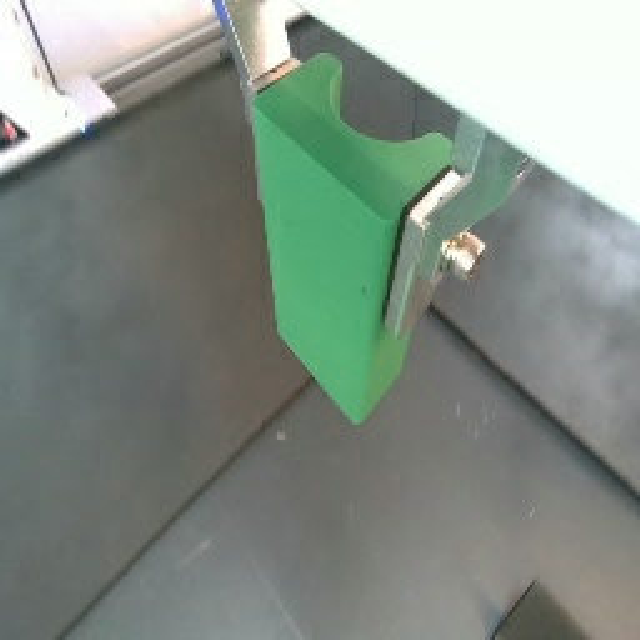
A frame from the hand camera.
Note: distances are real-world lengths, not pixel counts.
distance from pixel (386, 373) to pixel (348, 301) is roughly five centimetres
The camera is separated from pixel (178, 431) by thirty centimetres.
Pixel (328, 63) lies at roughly fifteen centimetres from the camera.
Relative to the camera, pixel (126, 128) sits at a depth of twenty-eight centimetres.
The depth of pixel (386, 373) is nineteen centimetres.
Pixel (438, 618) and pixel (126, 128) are thirty-five centimetres apart.
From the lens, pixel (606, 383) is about thirty-two centimetres away.
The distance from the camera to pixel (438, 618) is twenty-eight centimetres.
